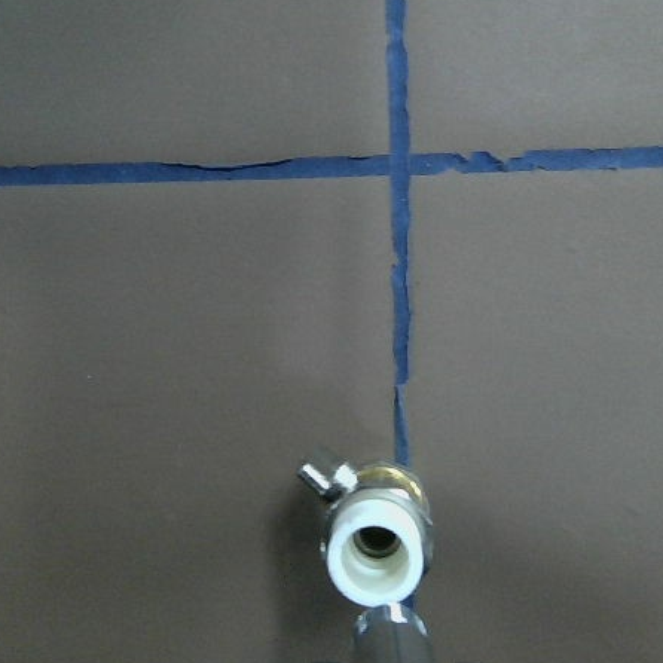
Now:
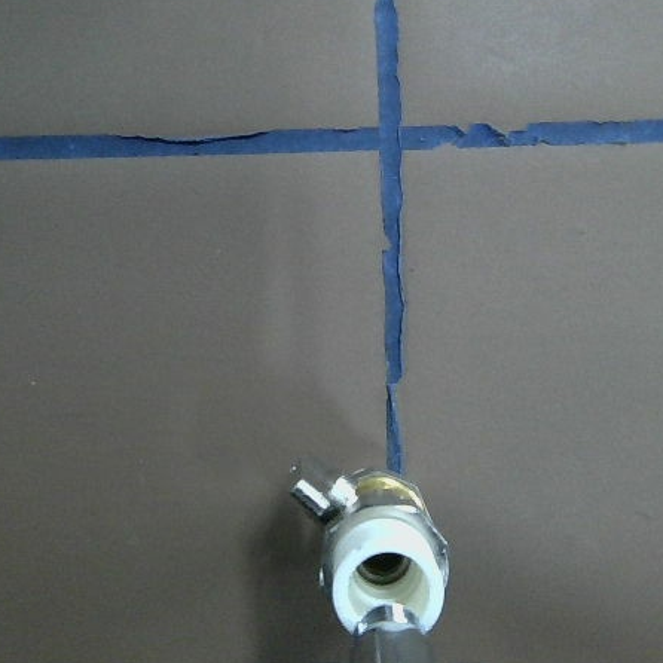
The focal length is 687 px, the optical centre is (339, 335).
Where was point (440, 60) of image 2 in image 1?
[446, 94]
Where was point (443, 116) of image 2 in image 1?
[448, 145]
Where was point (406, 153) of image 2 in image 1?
[414, 178]
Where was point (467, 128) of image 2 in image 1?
[469, 155]
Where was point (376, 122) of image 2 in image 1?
[387, 150]
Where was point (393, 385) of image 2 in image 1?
[400, 386]
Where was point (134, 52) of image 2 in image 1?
[177, 91]
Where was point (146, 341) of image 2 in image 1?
[184, 342]
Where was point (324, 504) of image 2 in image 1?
[326, 485]
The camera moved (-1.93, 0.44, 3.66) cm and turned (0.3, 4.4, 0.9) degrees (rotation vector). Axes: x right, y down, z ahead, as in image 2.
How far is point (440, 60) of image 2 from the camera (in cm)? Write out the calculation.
Match in image 1: (446, 94)
Lens distortion: small
Corrected for the turn = (446, 94) rotated by (-0.3, -4.4, -0.9) degrees = (389, 99)
Shift in x = 389 − 440 = -51 px
Pixels from centre = 389 − 339 = 50 px
Depth = (focal length × move right − pixels from centre × move ahead) / shift = (687 × (-1.93) − 50 × 3.66) / (-51) = (-1325.91 − 183) / (-51) = -1508.91 / (-51) = 29.6 cm
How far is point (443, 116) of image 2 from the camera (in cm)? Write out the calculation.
Match in image 1: (448, 145)
Lens distortion: small
Corrected for the turn = (448, 145) rotated by (-0.3, -4.4, -0.9) degrees = (391, 149)
Shift in x = 391 − 443 = -52 px
Pixels from centre = 391 − 339 = 52 px
Depth = (focal length × move right − pixels from centre × move ahead) / shift = (687 × (-1.93) − 52 × 3.66) / (-52) = (-1325.91 − 190.32) / (-52) = -1516.23 / (-52) = 29.2 cm
